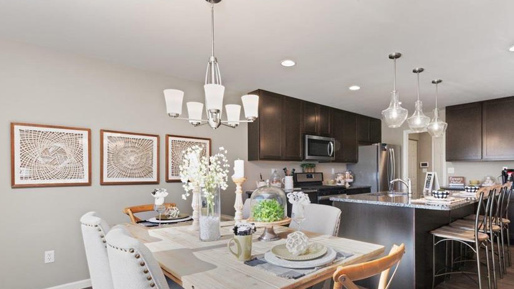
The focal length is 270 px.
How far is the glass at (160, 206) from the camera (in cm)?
225.3
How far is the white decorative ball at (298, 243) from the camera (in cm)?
132.4
